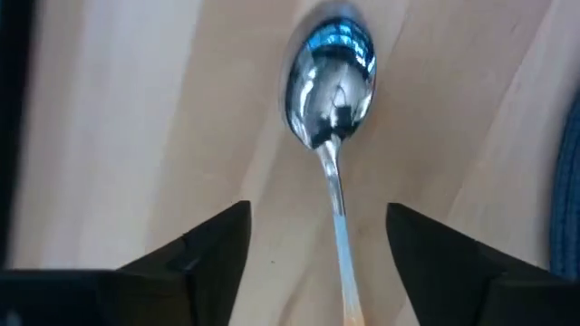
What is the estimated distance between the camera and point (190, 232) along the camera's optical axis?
0.078 meters

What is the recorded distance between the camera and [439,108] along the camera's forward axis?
0.120 meters

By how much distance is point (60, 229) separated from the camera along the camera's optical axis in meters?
0.192

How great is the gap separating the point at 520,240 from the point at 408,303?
0.176ft

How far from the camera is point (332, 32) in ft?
0.367

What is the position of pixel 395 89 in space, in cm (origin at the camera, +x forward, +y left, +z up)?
(12.3, -4.3, 3.2)

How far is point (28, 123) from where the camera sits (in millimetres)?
187

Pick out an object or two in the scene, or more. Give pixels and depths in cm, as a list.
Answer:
- spoon [330,91]: 11.2 cm

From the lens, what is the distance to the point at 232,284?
82mm

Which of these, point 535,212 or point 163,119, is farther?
point 163,119

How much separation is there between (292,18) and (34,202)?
0.677 feet

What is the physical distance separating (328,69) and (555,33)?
0.082 m

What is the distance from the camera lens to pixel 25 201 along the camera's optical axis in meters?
0.198

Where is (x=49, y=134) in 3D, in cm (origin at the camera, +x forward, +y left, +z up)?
(18.4, 15.5, 2.0)

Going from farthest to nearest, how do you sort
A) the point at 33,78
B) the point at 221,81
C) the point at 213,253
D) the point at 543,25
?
the point at 33,78 > the point at 221,81 > the point at 543,25 > the point at 213,253

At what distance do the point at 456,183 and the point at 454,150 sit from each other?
0.014 m

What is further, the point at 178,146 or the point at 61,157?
the point at 61,157

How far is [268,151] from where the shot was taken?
14.3cm
